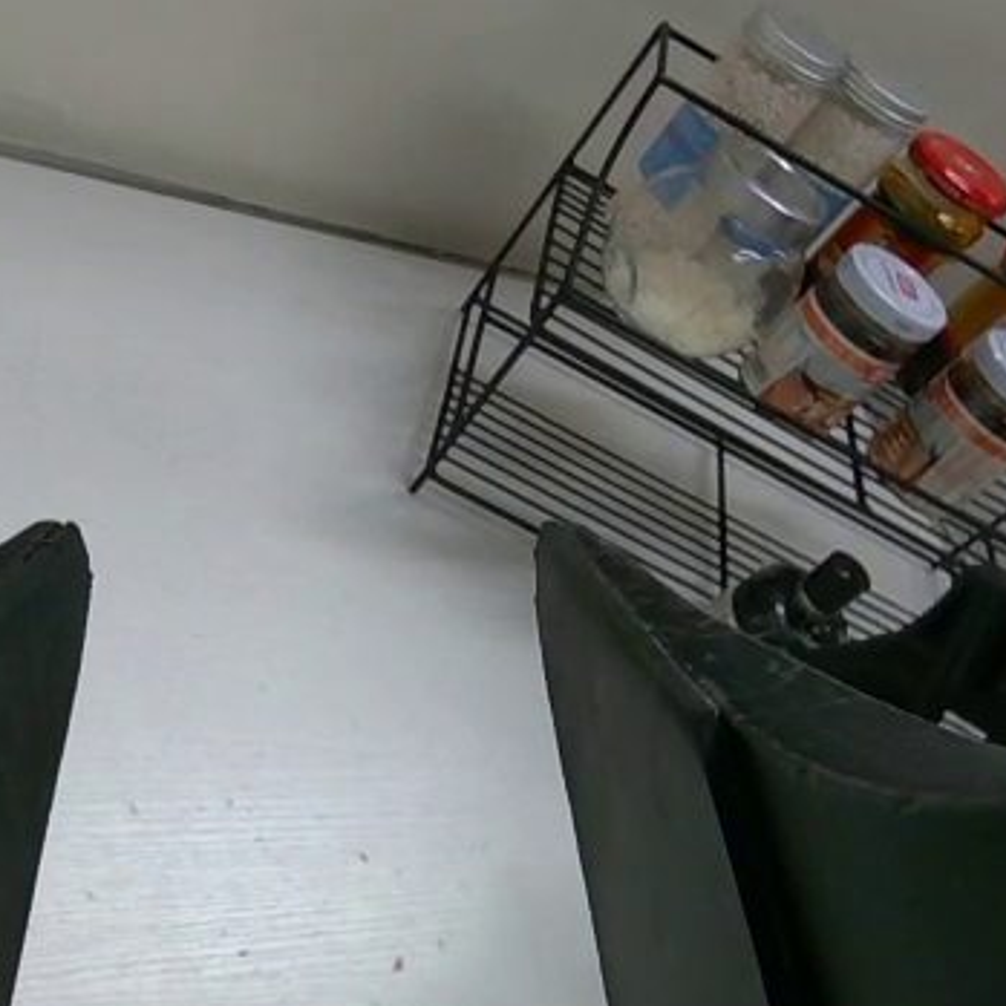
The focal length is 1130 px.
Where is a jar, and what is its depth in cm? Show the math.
Pixel: (874, 309)
Opposite edges: (775, 407), (912, 270)
Size in the image = √((912 - 775)² + (407 - 270)²) = 194 px
Actual size ≈ 9.8 cm
Depth = focal length · actual size / size in the image = 1130 · 9.8 / 194 = 57.1 cm
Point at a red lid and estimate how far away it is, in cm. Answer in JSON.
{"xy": [952, 165], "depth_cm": 62.4}
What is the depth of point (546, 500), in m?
0.719
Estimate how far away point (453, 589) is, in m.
0.634
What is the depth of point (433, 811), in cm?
53.5
